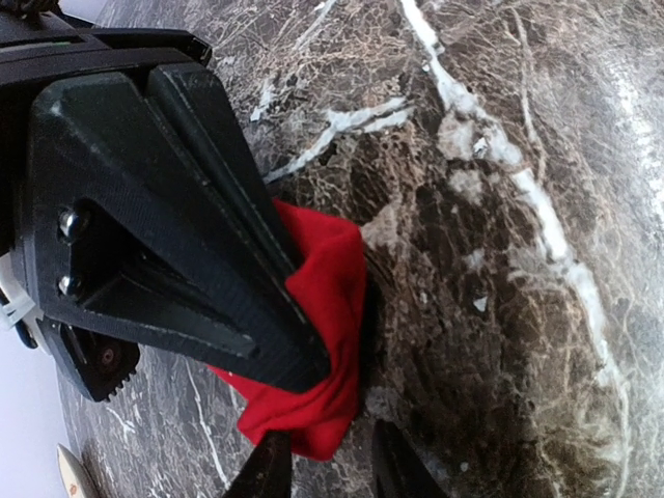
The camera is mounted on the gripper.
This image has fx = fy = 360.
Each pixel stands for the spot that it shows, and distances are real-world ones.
Query: How far does the spot at pixel (391, 451) sit from the spot at pixel (446, 94)?
Result: about 3.8 inches
Query: How far from the camera would you say the spot at pixel (446, 94) is?
Result: about 3.6 inches
Query: Identify the one closer to the camera: the spot at pixel (294, 21) or the spot at pixel (391, 451).
Result: the spot at pixel (391, 451)
Query: How far off is the spot at pixel (198, 98) from whoever took this picture?
Result: about 2.8 inches
Query: Check which of the spot at pixel (229, 122) and the spot at pixel (27, 377) is farther from the camera.
Result: the spot at pixel (27, 377)
